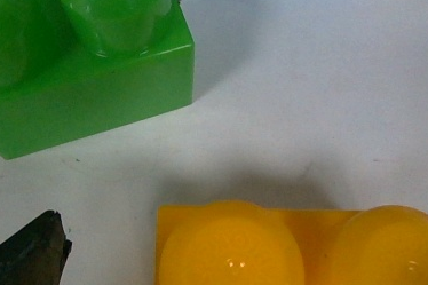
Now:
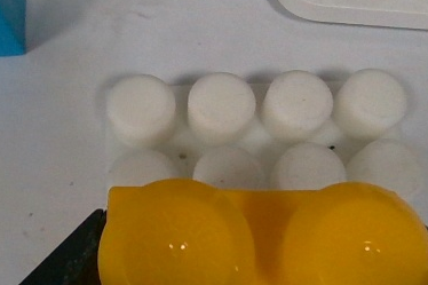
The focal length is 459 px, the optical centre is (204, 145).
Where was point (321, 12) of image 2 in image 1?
out of view
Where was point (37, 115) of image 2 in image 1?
[408, 31]
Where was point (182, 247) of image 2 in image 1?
moved
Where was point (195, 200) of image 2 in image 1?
moved
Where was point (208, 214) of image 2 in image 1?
moved
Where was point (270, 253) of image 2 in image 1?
moved
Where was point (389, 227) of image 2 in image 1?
moved
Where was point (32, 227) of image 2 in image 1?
out of view
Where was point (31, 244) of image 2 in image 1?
out of view
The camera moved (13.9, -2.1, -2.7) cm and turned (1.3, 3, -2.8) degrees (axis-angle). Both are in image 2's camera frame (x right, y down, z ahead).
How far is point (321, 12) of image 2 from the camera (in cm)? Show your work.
Match in image 1: out of view, so can't triangulate
Estimated depth ≈ 21.5 cm
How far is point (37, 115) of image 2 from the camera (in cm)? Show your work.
Match in image 1: (408, 31)
Lens distortion: small
Corrected for the turn = (408, 31) rotated by (-1.3, -3, 2.8) degrees = (384, 54)
Disparity in x = 384 - 37 = 347 px
Pixels from centre = 384 - 204 = 180 px
Depth = (focal length · move right - pixels from centre · move ahead) / disparity = (459 · 13.9 - 180 · (-2.7)) / 347 = (6380.1 - (-486)) / 347 = 6866.1 / 347 = 19.8 cm
